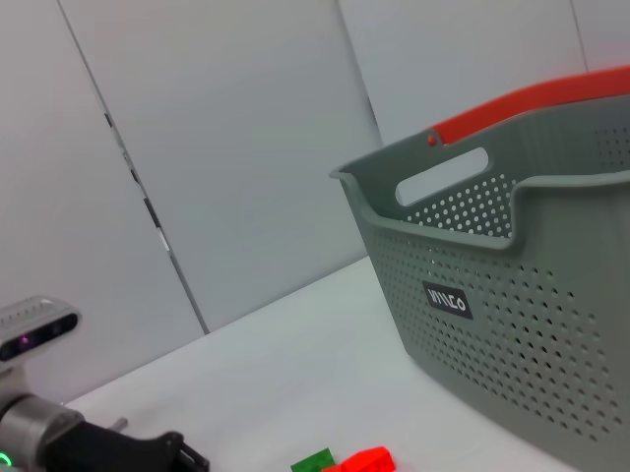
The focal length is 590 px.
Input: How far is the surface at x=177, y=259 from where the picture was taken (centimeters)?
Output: I'd say 87 cm.
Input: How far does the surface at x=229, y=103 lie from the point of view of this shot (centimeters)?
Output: The depth is 87 cm.
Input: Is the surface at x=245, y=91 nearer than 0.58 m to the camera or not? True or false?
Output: false
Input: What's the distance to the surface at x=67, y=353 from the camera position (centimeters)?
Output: About 84 cm.
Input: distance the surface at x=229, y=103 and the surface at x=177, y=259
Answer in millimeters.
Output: I'd say 239 mm.
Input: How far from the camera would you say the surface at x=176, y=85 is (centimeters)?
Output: 84 cm or so.
